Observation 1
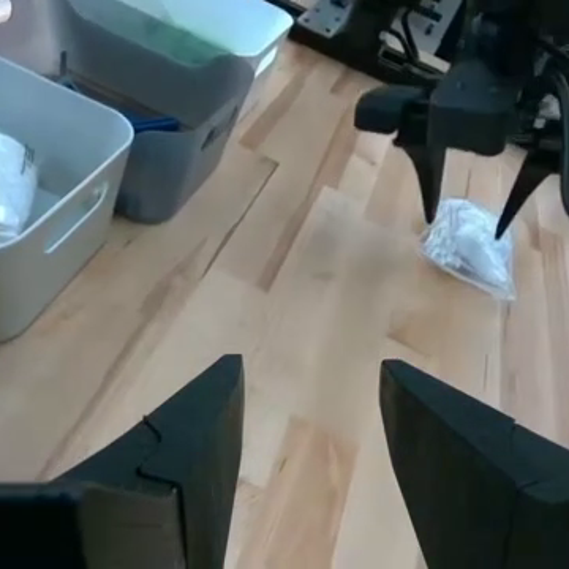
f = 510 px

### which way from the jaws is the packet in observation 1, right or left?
Right

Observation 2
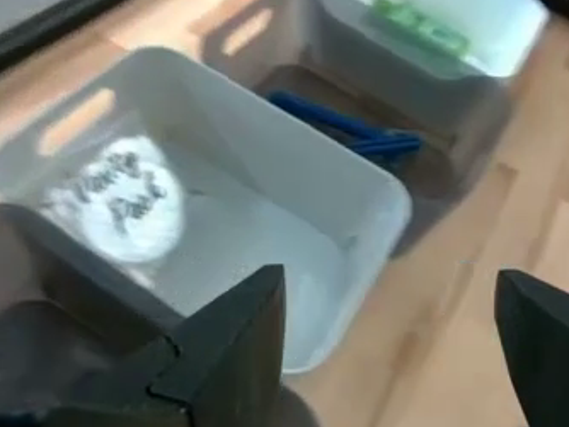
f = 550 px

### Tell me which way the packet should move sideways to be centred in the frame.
Right

